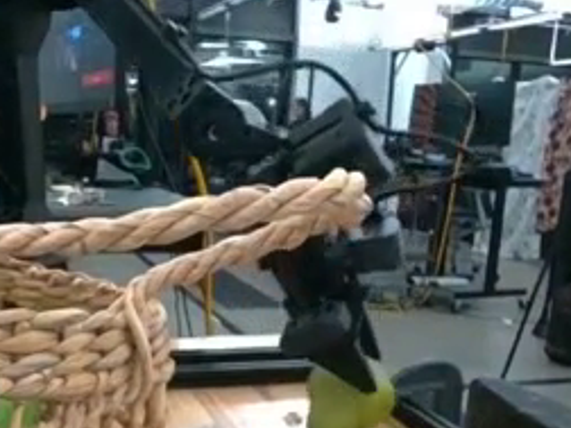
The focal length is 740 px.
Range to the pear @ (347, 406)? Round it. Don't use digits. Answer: twenty-five inches
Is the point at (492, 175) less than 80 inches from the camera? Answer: no
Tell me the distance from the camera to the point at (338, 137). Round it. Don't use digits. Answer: twenty-four inches
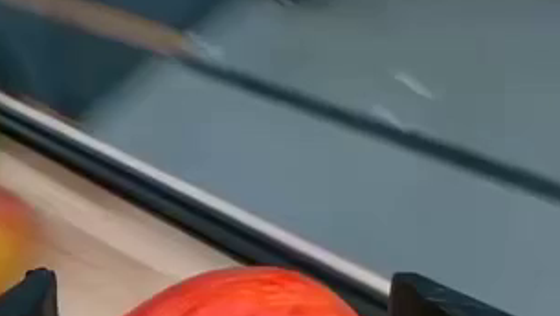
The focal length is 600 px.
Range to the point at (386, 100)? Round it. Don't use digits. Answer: seventy-two inches
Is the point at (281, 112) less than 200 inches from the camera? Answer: yes
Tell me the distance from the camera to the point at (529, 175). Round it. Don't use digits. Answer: sixty-three inches
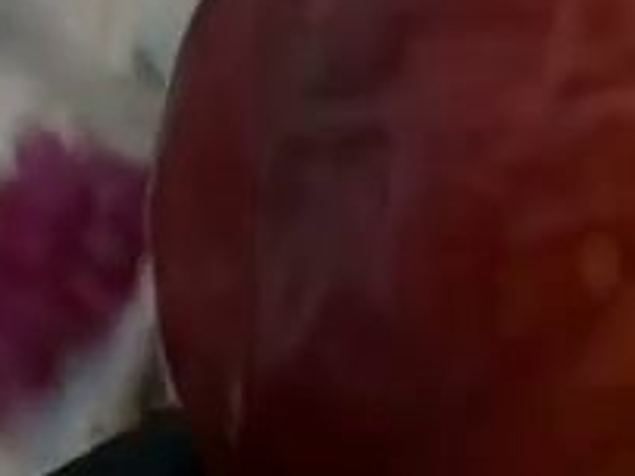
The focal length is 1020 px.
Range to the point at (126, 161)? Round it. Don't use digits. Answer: fifteen inches
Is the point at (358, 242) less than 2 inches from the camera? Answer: no
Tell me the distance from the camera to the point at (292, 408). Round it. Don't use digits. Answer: three inches
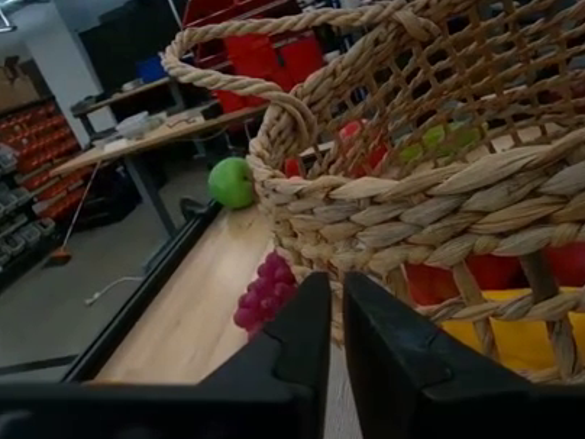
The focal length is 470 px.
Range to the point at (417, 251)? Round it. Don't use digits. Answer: five inches
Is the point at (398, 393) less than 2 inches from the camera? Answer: no
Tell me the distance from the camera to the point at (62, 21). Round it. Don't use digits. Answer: one hundred eighty-six inches
